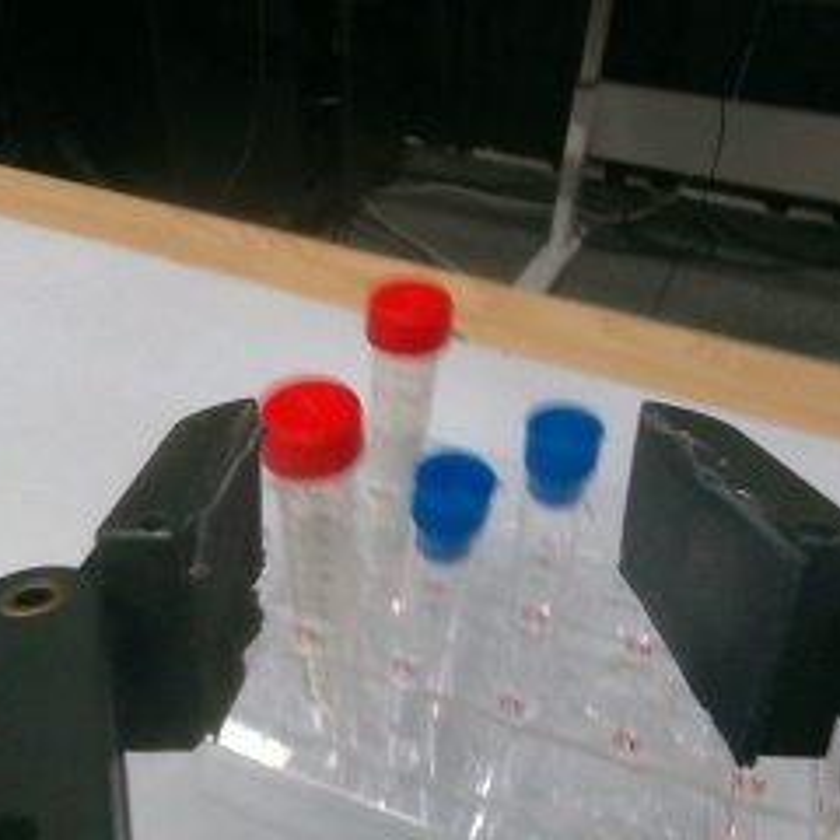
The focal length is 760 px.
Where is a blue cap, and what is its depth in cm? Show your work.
Position in the image: (565, 428)
Endpoints: (547, 501), (571, 406)
Size in pixels = √((571 − 547)² + (501 − 406)²) = 98 px
Physical size ≈ 2.1 cm
Distance = focal length × physical size / size in pixels = 760 × 2.1 / 98 = 16.3 cm
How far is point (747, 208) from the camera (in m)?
1.96
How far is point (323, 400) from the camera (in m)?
0.15
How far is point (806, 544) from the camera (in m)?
0.07
